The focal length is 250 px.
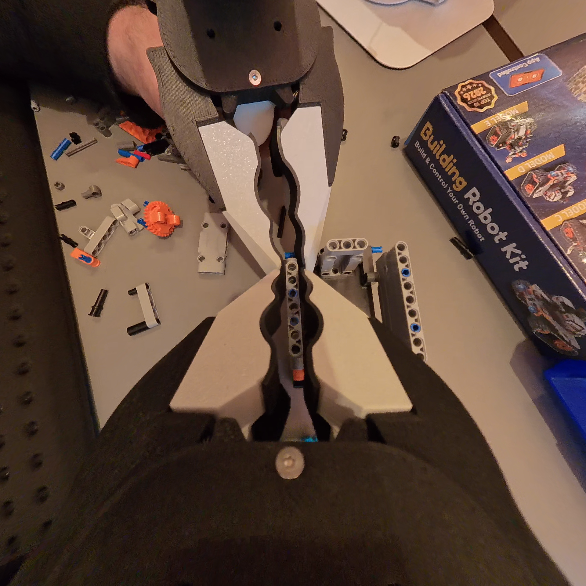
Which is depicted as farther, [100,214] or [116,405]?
[100,214]

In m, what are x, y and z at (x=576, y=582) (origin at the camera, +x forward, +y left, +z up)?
(0.171, -0.198, -0.202)

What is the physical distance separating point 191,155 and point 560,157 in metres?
0.251

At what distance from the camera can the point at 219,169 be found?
130 mm

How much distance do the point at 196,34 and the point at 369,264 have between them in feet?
0.523

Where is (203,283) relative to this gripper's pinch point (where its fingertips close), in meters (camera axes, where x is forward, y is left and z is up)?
(0.066, 0.080, -0.006)

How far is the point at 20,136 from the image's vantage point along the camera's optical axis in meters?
0.235

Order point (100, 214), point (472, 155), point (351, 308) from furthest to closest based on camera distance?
point (100, 214) > point (472, 155) > point (351, 308)

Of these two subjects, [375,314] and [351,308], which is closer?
[351,308]

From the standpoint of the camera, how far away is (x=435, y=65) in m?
0.272

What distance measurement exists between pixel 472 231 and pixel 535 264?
0.174 ft

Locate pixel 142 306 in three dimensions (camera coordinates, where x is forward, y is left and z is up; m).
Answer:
(0.206, 0.126, -0.011)

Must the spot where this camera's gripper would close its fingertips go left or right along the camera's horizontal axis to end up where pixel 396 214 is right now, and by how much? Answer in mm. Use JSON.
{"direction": "right", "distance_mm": 97}

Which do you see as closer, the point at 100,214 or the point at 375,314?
the point at 375,314

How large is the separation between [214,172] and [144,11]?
123 millimetres

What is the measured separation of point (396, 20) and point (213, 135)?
1.056 ft

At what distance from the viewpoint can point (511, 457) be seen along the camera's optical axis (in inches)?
7.43

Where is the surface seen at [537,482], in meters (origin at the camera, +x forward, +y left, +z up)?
(0.185, -0.184, -0.143)

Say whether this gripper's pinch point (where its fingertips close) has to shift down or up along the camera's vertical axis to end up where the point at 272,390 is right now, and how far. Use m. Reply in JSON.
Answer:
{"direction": "down", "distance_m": 0.045}

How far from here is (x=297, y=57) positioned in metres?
0.119

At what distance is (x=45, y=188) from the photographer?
0.232 m

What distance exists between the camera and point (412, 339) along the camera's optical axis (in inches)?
5.41

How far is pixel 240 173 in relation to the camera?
13.3 centimetres

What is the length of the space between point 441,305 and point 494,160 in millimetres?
114

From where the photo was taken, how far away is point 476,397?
198 millimetres

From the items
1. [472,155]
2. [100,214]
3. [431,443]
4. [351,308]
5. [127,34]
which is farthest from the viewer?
[100,214]

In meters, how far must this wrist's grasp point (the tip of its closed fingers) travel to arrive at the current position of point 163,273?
0.135
